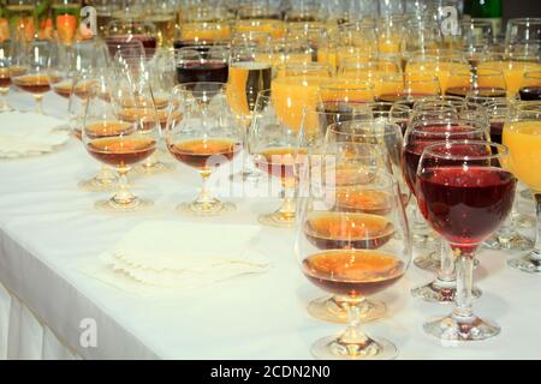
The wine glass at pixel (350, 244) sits 110.1 cm from the camera.
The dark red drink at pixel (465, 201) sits 111.6 cm from the camera.
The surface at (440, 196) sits 112.5 cm from the camera.
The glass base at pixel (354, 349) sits 111.0 cm from the camera.
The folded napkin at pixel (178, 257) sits 127.5 cm from the camera.
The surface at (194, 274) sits 125.3 cm from the camera.
